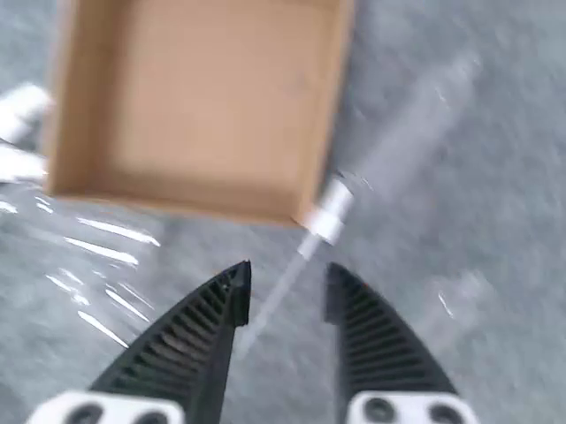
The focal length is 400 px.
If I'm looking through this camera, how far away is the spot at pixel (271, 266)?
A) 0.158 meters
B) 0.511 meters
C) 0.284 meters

C)

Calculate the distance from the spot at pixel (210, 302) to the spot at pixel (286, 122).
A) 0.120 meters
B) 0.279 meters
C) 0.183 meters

C)

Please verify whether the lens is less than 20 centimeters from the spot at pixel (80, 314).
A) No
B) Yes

A)

